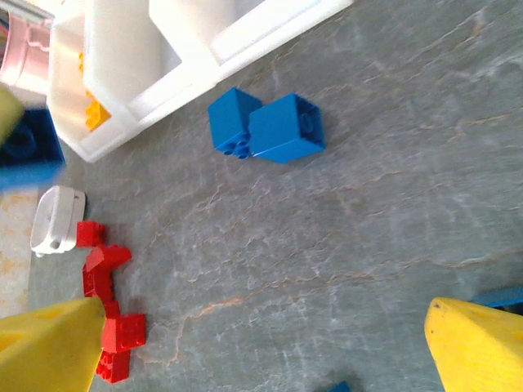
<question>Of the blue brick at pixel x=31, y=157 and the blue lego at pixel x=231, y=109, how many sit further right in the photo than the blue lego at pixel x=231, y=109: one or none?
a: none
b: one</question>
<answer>a</answer>
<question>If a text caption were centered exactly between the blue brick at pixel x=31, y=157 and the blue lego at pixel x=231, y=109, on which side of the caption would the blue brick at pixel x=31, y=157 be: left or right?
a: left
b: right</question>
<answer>a</answer>
